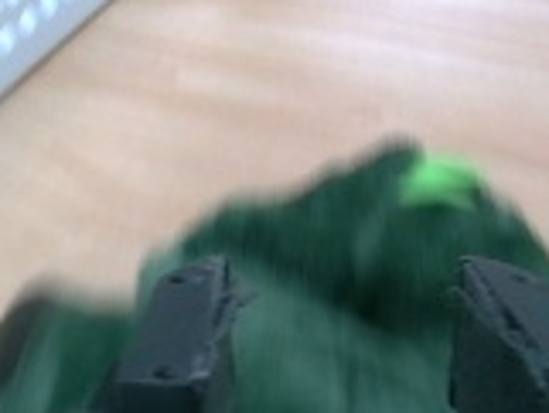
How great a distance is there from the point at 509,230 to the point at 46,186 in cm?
18.4

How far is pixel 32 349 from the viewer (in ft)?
0.653

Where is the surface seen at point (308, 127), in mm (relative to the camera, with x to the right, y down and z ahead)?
(13, -30, 292)

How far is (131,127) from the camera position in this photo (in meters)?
0.316

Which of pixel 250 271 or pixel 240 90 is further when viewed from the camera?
pixel 240 90

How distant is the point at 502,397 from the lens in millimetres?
83

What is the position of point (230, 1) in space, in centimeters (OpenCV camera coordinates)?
(-2.1, -9.9, 37.3)

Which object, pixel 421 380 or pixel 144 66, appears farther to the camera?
pixel 144 66

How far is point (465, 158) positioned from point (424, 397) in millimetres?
118

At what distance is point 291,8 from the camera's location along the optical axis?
1.174 ft

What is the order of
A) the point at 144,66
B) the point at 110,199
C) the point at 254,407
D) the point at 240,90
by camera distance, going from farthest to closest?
1. the point at 144,66
2. the point at 240,90
3. the point at 110,199
4. the point at 254,407

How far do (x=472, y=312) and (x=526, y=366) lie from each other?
0.054ft

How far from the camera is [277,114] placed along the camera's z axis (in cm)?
30.2

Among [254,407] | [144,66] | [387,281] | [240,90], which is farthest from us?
[144,66]

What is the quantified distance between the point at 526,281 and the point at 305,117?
0.680ft

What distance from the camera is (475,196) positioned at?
0.686 feet

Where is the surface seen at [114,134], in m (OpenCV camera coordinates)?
(-0.067, -0.029, 0.314)

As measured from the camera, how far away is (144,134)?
1.016 ft

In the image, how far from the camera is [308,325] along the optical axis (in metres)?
0.186

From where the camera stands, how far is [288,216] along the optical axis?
0.712 ft

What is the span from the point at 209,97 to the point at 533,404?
0.850ft

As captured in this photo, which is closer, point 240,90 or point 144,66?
point 240,90

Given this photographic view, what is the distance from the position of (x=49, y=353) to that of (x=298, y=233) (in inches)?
2.97
